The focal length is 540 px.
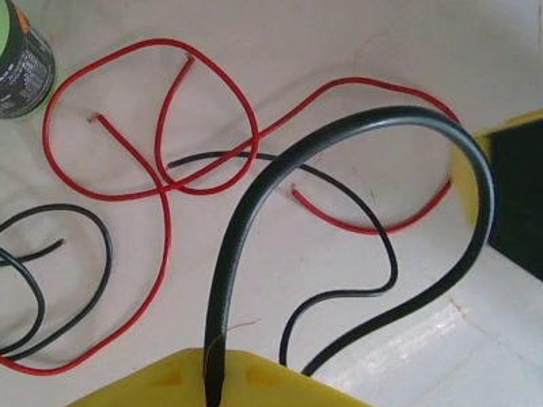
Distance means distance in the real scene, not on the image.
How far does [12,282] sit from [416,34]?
25.2cm

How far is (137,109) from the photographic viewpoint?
272 mm

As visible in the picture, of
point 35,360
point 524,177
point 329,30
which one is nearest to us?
point 524,177

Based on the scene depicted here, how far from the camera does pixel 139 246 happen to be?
273mm

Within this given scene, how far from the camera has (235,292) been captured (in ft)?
0.922

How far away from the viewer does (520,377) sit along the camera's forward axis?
30.7 centimetres

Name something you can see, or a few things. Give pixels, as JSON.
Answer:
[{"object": "black cable", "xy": [356, 122]}]

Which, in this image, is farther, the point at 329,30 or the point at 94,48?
the point at 329,30

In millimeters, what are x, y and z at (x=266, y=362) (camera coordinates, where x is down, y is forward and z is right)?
(26, 87, -1)

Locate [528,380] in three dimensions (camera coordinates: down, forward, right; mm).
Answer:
(95, 308, 137)

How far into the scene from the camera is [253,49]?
28.2cm

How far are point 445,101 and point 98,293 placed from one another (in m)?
0.212

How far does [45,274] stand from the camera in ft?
0.869

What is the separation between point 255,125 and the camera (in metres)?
0.272

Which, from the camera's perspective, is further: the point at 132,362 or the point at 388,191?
the point at 388,191

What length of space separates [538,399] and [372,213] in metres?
0.135

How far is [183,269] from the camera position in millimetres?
277

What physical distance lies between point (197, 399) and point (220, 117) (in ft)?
0.717
